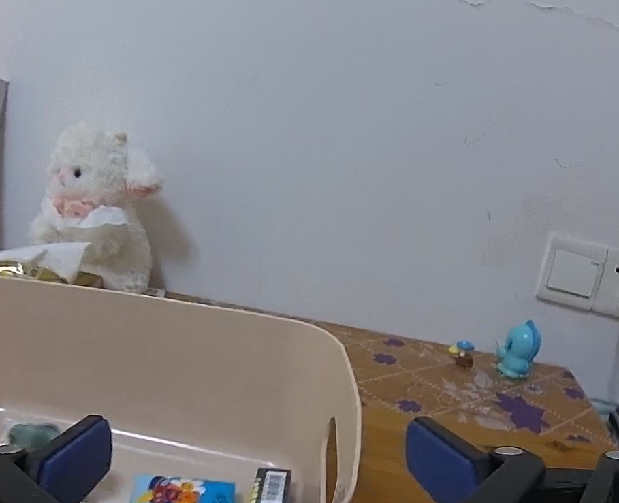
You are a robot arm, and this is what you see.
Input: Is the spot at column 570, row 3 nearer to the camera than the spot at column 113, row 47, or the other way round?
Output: the spot at column 570, row 3
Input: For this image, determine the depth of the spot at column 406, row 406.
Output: 47.4 cm
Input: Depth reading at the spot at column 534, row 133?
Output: 56.9 cm
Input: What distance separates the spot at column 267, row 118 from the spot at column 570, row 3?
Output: 41.6 cm
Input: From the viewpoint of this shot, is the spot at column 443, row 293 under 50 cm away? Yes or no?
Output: no
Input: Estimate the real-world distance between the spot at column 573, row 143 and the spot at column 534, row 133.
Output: 5.5 cm
